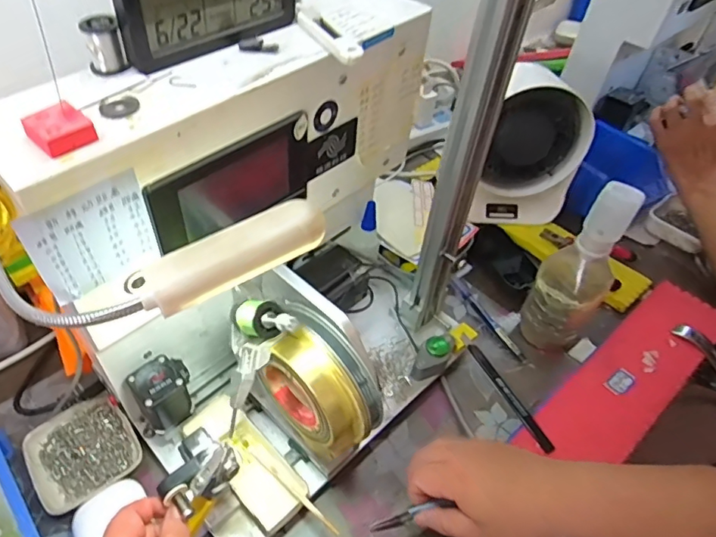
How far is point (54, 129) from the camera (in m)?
0.285
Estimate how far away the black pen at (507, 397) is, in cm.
52.5
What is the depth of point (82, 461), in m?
0.500
